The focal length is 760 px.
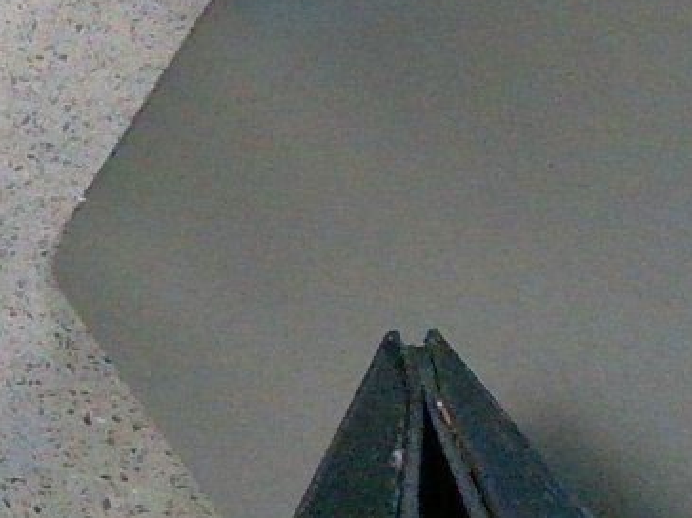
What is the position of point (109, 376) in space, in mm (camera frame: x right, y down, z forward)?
(-71, 35, 229)

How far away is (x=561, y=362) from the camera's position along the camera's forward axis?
0.619ft

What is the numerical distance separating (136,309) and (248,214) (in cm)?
4.4

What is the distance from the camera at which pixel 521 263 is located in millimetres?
197

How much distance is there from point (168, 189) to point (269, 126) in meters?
0.036

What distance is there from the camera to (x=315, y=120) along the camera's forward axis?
8.56 inches

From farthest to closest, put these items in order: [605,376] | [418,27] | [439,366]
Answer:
[418,27]
[605,376]
[439,366]

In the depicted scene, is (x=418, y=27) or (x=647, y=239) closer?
(x=647, y=239)

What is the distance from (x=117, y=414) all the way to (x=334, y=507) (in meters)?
0.174

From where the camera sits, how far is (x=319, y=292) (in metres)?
0.212

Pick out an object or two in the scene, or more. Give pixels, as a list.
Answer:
- lid (637, 149)

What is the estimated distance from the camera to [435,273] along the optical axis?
0.204 meters

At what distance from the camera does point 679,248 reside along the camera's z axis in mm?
181

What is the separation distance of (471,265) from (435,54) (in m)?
0.061

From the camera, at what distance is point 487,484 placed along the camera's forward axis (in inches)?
2.87

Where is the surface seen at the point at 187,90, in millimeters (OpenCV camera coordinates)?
(-48, -51, 227)

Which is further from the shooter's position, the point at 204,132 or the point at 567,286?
the point at 204,132

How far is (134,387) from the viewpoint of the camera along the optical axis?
224mm
